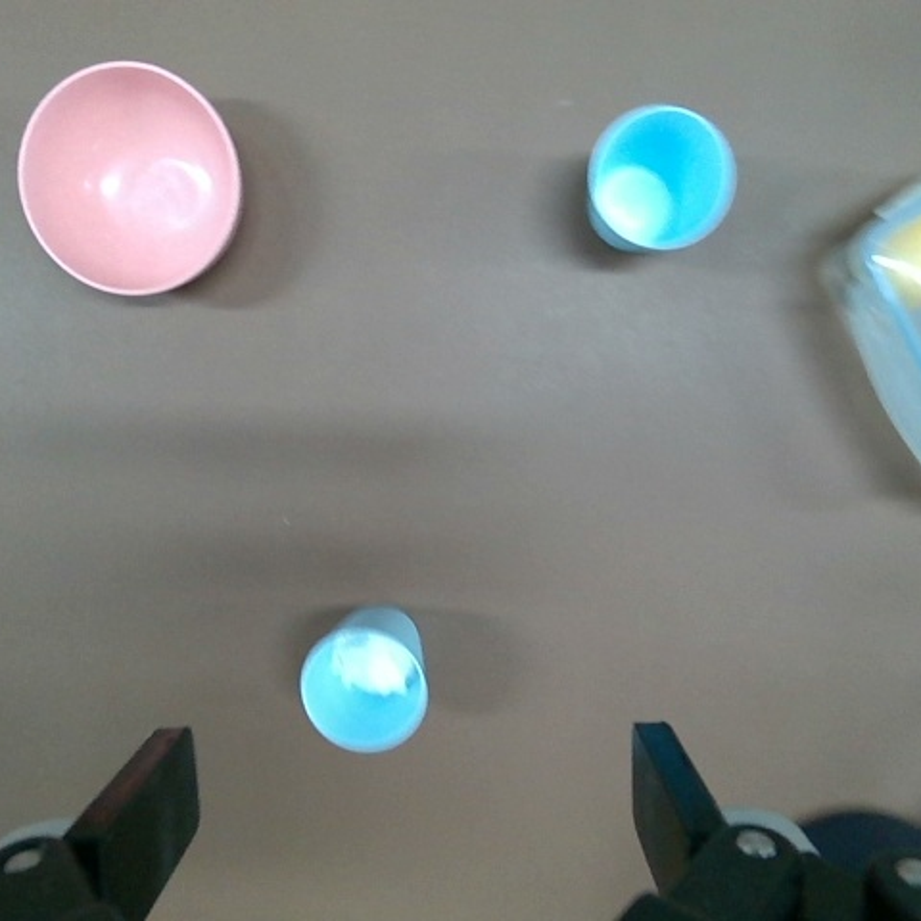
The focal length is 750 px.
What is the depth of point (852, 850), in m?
0.498
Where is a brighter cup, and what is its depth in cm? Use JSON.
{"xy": [661, 175], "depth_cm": 47.4}
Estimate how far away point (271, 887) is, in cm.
56.2
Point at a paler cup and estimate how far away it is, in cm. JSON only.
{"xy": [365, 682], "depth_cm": 50.3}
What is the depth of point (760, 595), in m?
0.519
